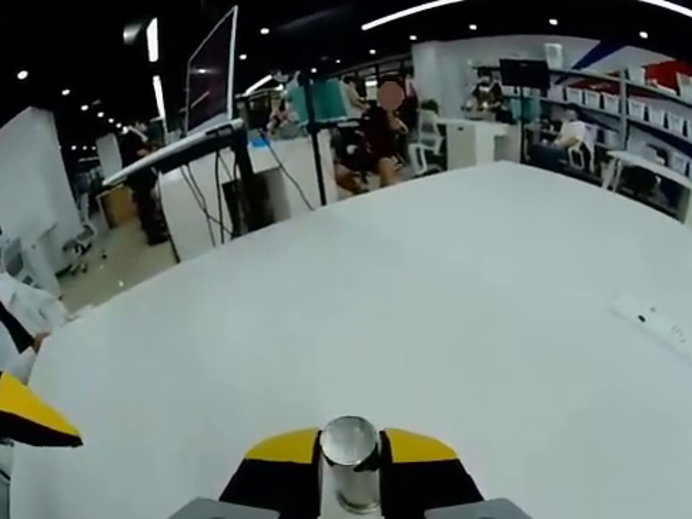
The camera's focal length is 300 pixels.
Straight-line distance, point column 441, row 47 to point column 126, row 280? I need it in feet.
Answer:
Approximately 18.8 ft
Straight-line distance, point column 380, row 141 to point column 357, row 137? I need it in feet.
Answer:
Approximately 0.7 ft
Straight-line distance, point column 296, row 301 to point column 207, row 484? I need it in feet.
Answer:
Approximately 0.6 ft
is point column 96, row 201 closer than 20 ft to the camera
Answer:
Yes
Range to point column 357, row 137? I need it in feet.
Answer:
Approximately 7.9 ft
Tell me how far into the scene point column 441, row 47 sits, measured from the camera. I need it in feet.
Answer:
Approximately 13.7 ft
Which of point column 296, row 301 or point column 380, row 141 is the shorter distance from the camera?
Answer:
Point column 296, row 301
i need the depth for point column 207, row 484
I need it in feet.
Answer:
Approximately 0.4 ft
